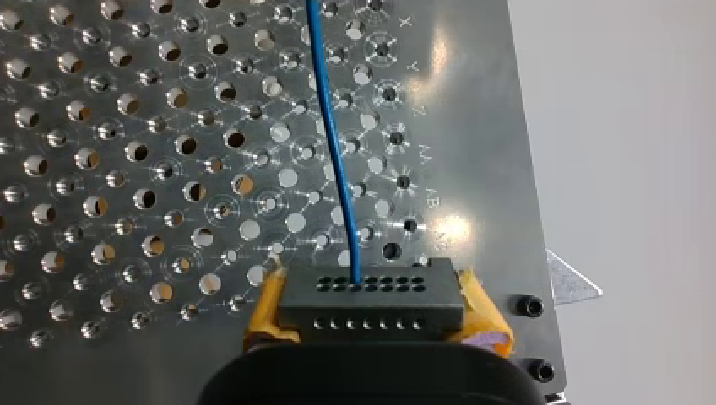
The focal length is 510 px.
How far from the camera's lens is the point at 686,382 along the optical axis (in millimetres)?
263

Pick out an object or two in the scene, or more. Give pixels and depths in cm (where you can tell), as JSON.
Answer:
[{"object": "blue cable", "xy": [336, 159]}, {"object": "black connector", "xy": [372, 292], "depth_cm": 11.6}, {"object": "perforated table", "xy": [127, 169], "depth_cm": 21.3}]

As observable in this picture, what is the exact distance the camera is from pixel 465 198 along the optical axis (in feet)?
0.760

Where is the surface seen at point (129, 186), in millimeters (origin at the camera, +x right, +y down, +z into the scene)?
(-96, -13, 213)

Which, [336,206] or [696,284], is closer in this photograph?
[336,206]

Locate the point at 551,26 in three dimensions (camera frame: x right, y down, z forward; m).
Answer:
(0.096, -0.096, 0.257)

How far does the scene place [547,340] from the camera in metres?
0.235

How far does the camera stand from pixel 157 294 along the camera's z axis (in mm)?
214

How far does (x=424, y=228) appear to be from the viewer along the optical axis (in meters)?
0.229

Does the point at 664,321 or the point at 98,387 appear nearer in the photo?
the point at 98,387

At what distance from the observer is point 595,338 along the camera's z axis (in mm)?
256

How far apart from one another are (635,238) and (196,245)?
215 millimetres

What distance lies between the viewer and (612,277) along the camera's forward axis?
258 millimetres

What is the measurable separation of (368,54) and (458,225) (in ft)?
0.283

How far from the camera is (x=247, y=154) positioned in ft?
0.718

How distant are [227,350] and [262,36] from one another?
0.136 m
